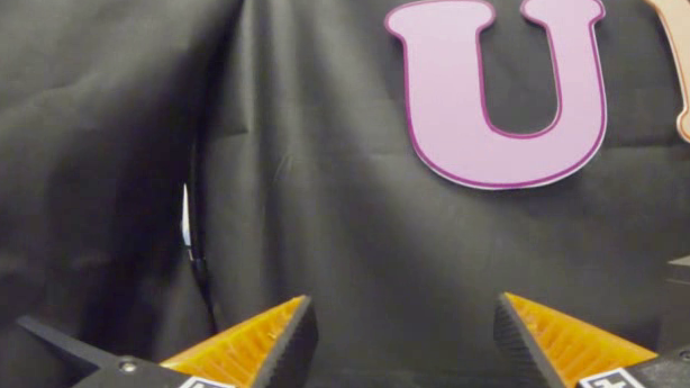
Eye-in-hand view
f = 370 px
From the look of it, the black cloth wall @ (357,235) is 443 millimetres from the camera.
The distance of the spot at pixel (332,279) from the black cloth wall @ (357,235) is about 72 millimetres.
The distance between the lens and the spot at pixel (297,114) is 463 millimetres.
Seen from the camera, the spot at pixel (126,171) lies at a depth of 334 millimetres.
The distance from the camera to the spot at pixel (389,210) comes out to 435 millimetres.
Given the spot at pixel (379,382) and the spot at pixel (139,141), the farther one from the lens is the spot at pixel (379,382).
